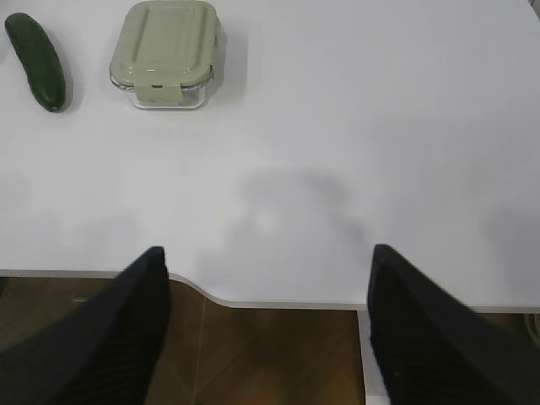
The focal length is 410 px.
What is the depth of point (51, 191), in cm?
40.3
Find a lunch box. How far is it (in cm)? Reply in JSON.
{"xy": [166, 52], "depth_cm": 43.3}
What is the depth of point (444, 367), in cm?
7.5
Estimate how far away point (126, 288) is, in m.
0.094
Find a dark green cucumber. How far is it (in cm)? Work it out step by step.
Pixel: (36, 62)
Endpoints: (23, 68), (56, 54)
Span in the image = √((56 − 23)² + (68 − 54)²) = 36 px
Real span ≈ 3.9 cm
Depth = focal length × real span ÷ span in the image = 410 × 3.9 ÷ 36 = 44.4 cm
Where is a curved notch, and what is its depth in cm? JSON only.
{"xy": [212, 295], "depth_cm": 34.7}
